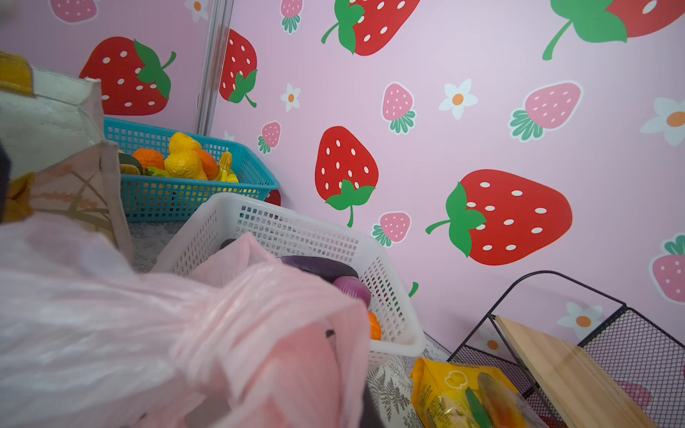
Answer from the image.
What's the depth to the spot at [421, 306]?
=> approximately 21 in
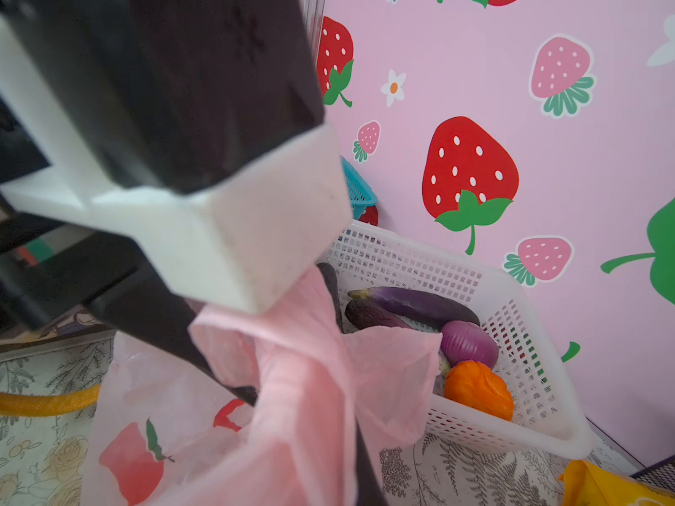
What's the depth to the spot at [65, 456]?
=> approximately 10 in
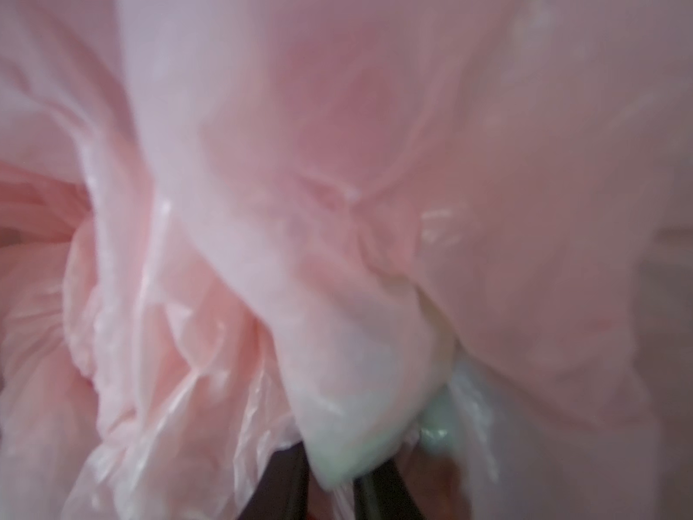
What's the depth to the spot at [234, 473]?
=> approximately 4 in
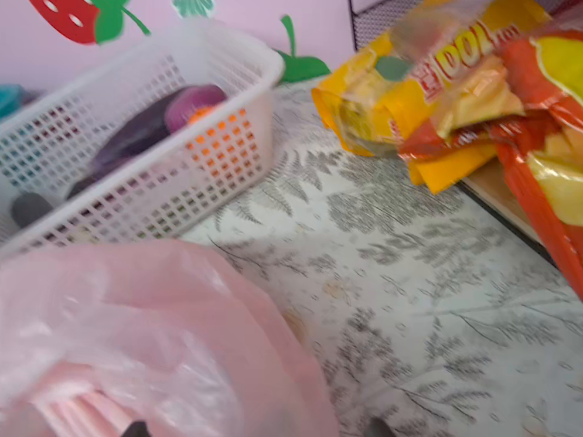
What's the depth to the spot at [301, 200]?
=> approximately 15 in
